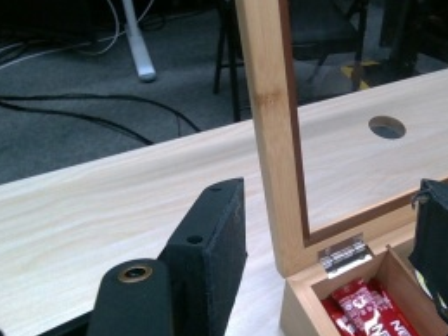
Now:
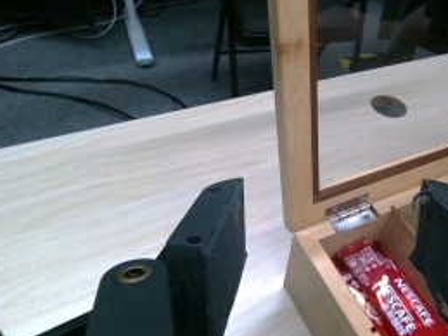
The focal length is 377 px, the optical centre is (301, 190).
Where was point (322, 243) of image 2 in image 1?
[315, 288]
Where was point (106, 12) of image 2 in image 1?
[109, 28]
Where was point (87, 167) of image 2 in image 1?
[82, 203]
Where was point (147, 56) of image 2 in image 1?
[150, 71]
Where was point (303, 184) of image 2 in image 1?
[292, 229]
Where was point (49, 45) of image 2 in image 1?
[53, 63]
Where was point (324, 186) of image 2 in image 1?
[314, 229]
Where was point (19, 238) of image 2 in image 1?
[13, 281]
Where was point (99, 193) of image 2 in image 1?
[93, 230]
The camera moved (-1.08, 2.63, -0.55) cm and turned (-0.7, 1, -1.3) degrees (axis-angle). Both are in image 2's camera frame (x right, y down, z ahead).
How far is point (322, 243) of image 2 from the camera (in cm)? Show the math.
In image 1: (315, 288)
Lens distortion: small
With the camera's turn undone = (315, 288) rotated by (0.7, -1, 1.3) degrees = (306, 283)
Disparity in y = 283 - 243 = 40 px
Pixels from centre = 283 - 190 = 93 px
Depth = (focal length · move down - pixels from centre · move ahead) / disparity = (377 · 2.63 - 93 · (-0.55)) / 40 = (991.51 - (-51.15)) / 40 = 1042.66 / 40 = 26.1 cm
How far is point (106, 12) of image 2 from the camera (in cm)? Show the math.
In image 1: (109, 28)
Lens distortion: small
With the camera's turn undone = (109, 28) rotated by (0.7, -1, 1.3) degrees = (103, 17)
Disparity in y = 17 - 12 = 5 px, too small to triangulate
Depth ≈ 181.8 cm
